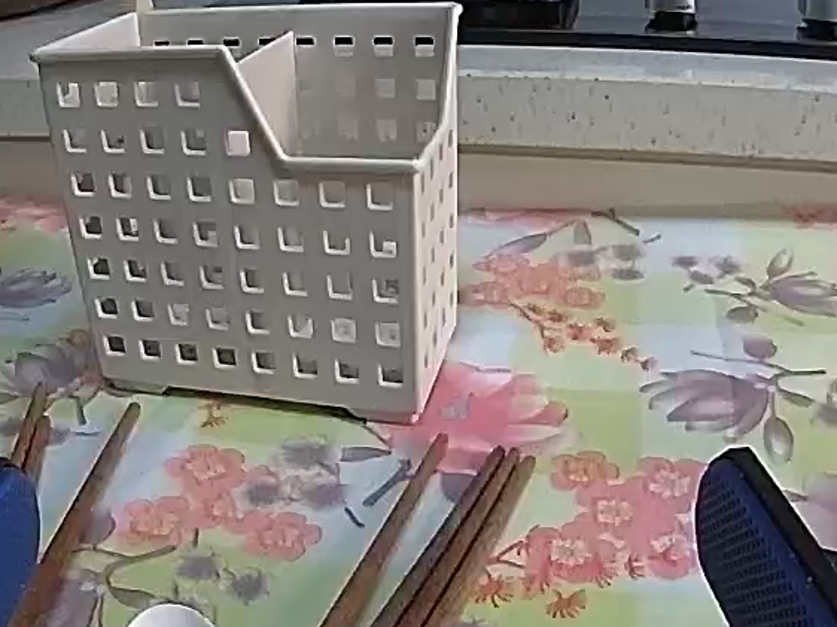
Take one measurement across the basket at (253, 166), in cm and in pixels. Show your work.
Physical size ≈ 16.3 cm
Edges: (240, 395), (248, 8)
Size in pixels = √((248 - 240)² + (395 - 8)²) = 387 px
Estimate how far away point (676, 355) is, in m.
0.386
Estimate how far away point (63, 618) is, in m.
0.258
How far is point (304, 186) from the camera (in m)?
0.319
